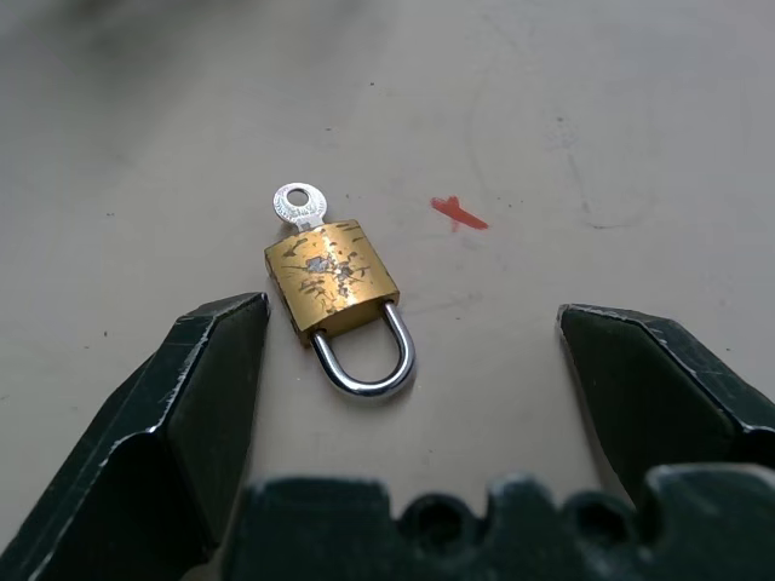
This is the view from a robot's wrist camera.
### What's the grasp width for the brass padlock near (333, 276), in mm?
24 mm

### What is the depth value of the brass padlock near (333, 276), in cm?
10.4 cm

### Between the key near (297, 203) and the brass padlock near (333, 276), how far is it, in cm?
3.1 cm

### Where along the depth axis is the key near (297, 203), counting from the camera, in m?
0.125 m

